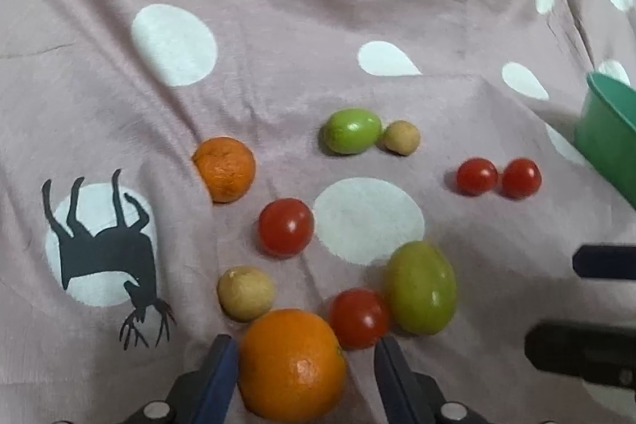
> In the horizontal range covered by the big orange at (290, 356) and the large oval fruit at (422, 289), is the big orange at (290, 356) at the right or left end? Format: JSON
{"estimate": "left"}
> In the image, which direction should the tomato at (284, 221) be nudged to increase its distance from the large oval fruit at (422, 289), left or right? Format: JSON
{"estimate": "left"}
